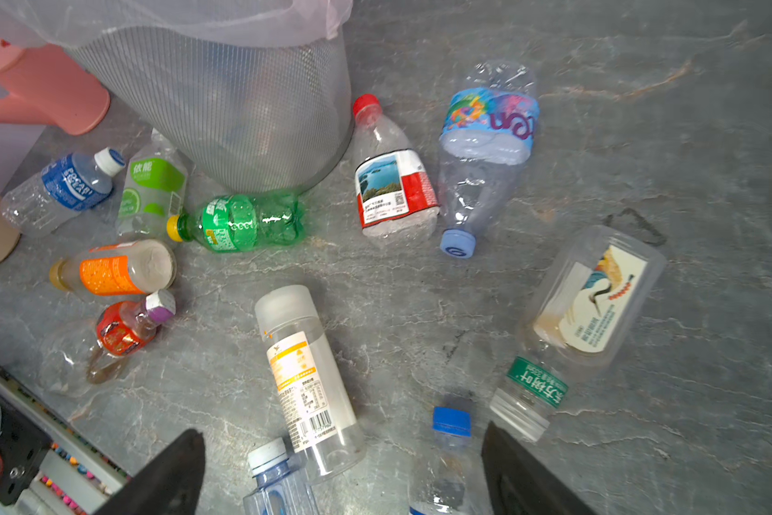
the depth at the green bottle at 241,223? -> 33.0 centimeters
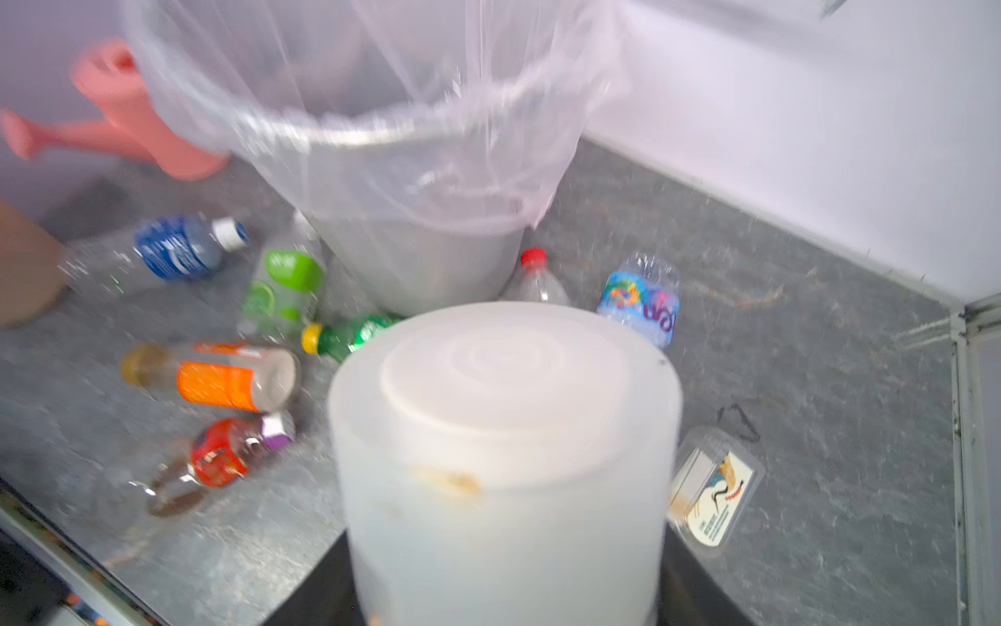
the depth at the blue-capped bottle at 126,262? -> 37.8 centimeters
